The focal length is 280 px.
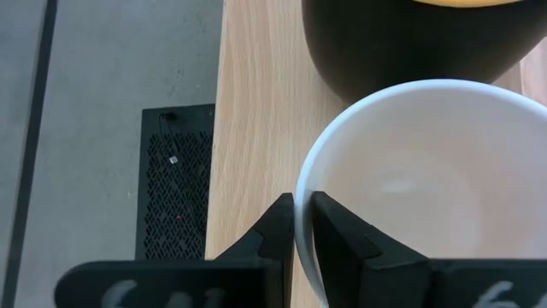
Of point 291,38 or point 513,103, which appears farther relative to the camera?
point 291,38

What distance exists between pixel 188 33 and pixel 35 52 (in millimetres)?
909

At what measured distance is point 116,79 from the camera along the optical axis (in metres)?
1.389

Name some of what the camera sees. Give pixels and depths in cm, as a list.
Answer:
- white mug [426, 189]: 13.5 cm

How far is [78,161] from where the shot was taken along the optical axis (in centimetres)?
137.7

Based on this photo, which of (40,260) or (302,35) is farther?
(40,260)

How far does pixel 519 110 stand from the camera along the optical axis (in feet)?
0.324

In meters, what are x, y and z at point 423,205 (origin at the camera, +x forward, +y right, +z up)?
(0.137, 0.073, -0.024)

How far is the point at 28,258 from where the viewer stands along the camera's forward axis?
1.366 meters

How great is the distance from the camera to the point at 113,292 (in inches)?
1.44

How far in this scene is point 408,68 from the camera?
0.104 meters

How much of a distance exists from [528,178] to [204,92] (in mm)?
1306

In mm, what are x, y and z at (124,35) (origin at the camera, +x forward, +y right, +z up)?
(1412, -782, 625)

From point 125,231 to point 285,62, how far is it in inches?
53.99

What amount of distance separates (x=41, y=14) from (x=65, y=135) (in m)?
0.732

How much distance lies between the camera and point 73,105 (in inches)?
55.86

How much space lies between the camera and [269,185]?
185 millimetres

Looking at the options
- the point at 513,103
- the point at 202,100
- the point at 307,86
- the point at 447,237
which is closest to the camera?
the point at 513,103
